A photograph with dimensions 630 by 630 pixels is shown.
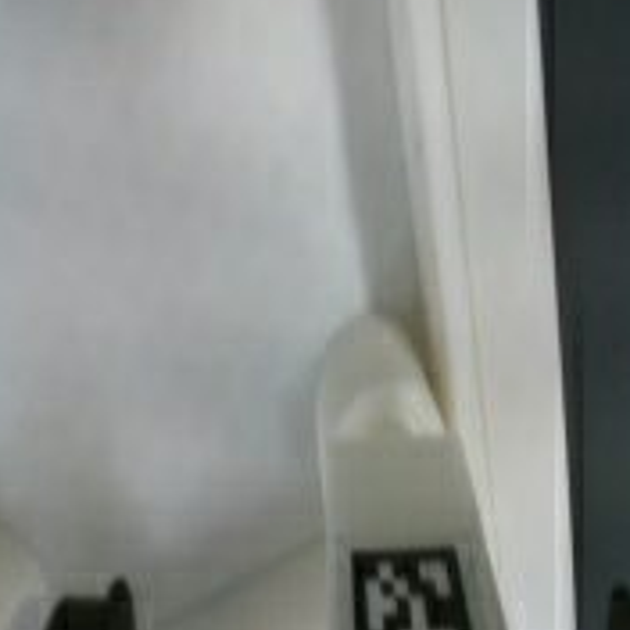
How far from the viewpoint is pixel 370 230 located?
15.9cm

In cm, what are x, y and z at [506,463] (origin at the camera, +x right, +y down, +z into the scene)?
(5.1, 2.2, 14.8)

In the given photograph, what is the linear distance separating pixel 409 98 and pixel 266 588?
9.2 cm

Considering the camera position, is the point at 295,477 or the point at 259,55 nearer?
the point at 259,55

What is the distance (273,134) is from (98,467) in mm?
74

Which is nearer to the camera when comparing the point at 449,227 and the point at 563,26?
the point at 449,227

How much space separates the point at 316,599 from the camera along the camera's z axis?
16.2 cm

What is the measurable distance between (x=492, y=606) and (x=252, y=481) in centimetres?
8.6

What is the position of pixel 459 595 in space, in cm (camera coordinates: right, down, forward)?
(2.6, 2.9, 10.1)

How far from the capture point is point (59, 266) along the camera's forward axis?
0.15 m

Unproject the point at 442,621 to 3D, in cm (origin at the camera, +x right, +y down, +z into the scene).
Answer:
(2.2, 3.0, 9.7)

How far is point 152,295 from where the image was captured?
0.511ft

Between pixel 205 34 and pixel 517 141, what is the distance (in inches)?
3.06

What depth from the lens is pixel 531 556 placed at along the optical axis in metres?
0.15

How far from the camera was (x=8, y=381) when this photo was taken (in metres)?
0.16

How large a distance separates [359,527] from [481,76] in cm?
6.3

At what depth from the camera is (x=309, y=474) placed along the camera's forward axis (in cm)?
17.0

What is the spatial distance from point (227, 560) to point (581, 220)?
0.12 meters

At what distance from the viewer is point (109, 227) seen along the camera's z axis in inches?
5.96

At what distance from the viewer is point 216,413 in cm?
16.4
